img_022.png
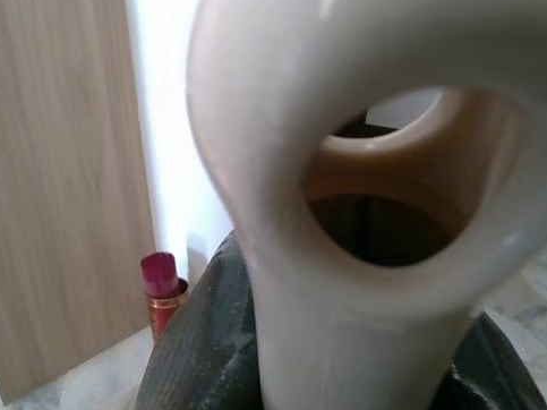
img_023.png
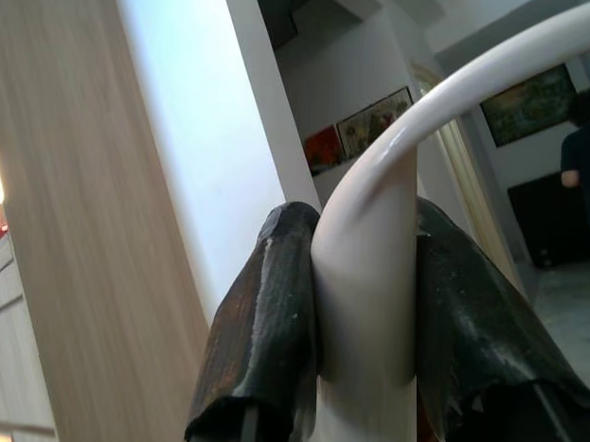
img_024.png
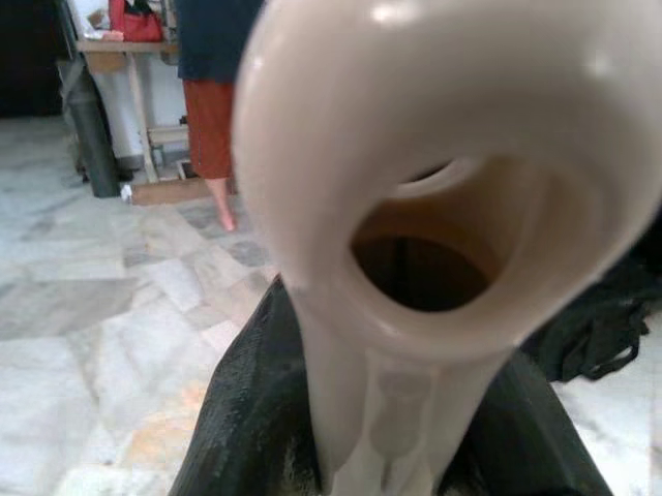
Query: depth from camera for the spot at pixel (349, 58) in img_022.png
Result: About 5.3 cm from the camera.
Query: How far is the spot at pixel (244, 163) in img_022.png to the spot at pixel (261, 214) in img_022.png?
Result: 0.7 cm
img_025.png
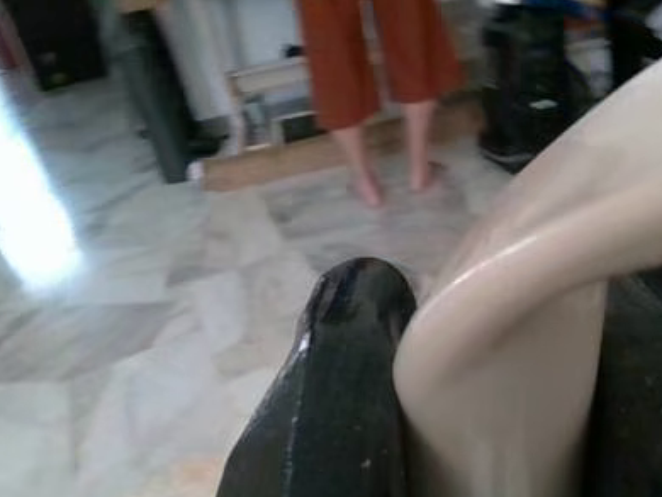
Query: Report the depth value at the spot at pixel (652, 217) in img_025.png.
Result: Looks like 6.3 cm.
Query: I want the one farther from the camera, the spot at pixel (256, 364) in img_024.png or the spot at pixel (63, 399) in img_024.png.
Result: It would be the spot at pixel (63, 399) in img_024.png.
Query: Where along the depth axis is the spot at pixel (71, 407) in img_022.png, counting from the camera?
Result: 101.8 cm or so.
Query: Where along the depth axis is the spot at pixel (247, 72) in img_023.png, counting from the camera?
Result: Roughly 93.0 cm.
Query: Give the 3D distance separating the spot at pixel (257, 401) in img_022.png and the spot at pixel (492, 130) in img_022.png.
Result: Around 4.9 cm, point to point.
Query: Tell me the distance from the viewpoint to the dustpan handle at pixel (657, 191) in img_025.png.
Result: The dustpan handle at pixel (657, 191) in img_025.png sits about 6.3 cm away.
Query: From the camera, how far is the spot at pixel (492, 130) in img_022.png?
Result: 6.5 cm from the camera.
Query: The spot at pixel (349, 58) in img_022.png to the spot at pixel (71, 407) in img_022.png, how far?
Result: Estimated: 116.1 cm.
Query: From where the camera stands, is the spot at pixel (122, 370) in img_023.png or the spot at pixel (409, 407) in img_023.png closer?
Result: The nearer one is the spot at pixel (409, 407) in img_023.png.
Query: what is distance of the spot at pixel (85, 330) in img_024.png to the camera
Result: It's 116.6 cm away.
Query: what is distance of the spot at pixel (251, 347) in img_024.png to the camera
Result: It's roughly 6.4 cm from the lens.
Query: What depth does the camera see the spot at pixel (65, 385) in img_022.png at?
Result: It's 107.5 cm away.
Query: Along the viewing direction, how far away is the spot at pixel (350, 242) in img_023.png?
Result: Somewhere near 6.5 cm.
